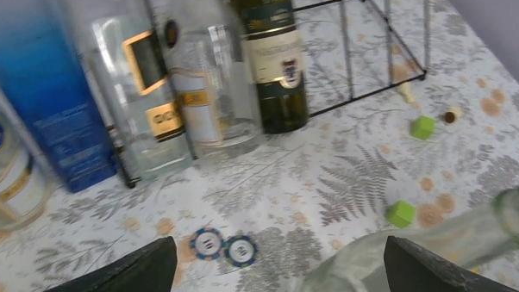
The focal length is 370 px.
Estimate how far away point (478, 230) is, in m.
0.19
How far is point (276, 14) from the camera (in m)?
0.41
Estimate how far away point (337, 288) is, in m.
0.32
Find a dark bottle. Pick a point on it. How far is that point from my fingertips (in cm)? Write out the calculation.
Where the fingertips would meet: pixel (280, 246), depth ≈ 14.9 cm
Dark bottle: pixel (267, 29), depth ≈ 41.1 cm
Ahead = object depth − fingertip depth = 41.1 − 14.9 = 26.2 cm
Right of the fingertips ≈ -1.9 cm
Down from the fingertips ≈ -20.8 cm
Distance = √(ahead² + right² + down²) = √(26.2² + (-1.9)² + (-20.8)²) = 33.5 cm
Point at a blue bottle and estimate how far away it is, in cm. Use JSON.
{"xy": [9, 19], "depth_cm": 22.3}
